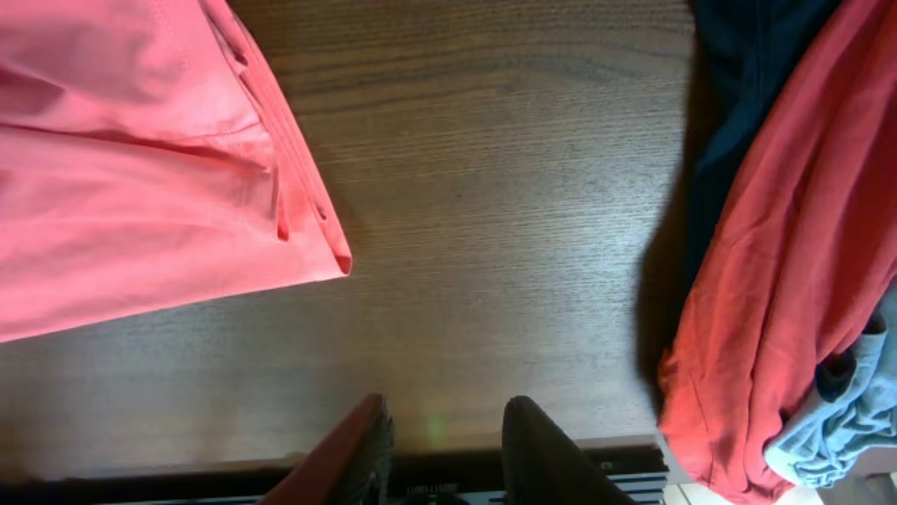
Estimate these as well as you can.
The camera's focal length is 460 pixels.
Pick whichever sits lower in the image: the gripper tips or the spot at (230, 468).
the spot at (230, 468)
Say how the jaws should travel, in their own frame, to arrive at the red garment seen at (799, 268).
right: 6.9 inches, down: 1.2 inches and forward: 5.1 inches
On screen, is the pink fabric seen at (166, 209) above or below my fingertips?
above
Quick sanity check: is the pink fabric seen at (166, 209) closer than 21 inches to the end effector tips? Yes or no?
yes
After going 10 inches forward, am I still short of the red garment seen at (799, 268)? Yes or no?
no
